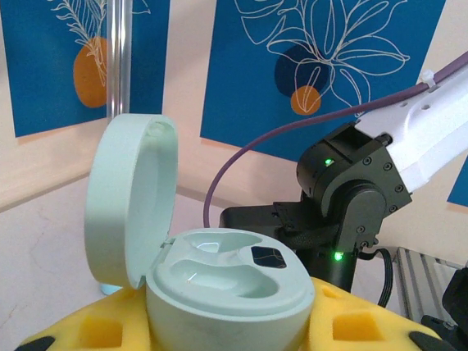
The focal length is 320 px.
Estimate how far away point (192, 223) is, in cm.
65.8
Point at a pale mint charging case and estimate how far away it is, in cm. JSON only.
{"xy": [228, 315], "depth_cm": 6.0}
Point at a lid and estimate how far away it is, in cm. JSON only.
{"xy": [146, 196], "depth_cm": 9.5}
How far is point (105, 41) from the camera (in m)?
0.752
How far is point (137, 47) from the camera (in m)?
0.775
